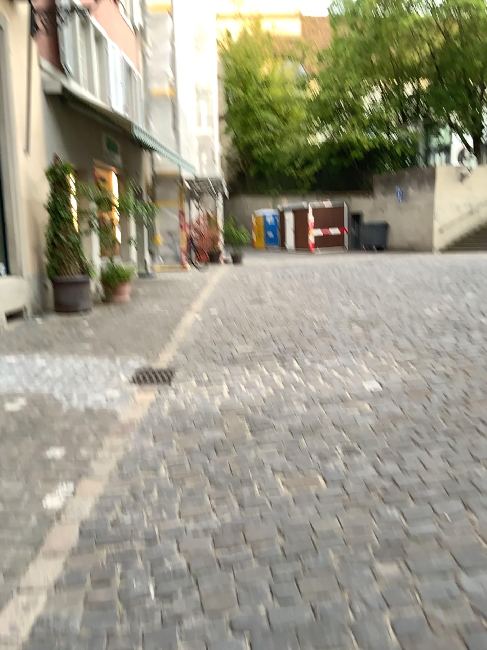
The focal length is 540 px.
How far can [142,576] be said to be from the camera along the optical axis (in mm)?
2236

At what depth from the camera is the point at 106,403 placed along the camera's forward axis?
4.18m

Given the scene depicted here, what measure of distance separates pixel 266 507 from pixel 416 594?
84 centimetres

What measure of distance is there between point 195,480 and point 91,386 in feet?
6.12

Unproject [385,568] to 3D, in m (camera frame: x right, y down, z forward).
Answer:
(0.57, 0.98, 2.17)

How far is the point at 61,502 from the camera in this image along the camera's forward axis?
110 inches

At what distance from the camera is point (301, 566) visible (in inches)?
87.4

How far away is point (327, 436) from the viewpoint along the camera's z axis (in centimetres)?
342

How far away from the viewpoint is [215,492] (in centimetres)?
284

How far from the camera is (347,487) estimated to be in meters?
2.79

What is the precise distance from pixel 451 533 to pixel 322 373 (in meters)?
2.44

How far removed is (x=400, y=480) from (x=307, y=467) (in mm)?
515

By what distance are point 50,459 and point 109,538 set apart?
3.12 feet

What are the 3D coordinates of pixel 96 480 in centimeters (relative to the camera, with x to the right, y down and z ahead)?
(-84, 89, 306)

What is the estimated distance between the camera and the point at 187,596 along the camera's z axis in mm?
2094

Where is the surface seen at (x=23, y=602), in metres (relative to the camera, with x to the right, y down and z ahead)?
(-0.87, 1.09, 2.12)

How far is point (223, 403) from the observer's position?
4156 millimetres
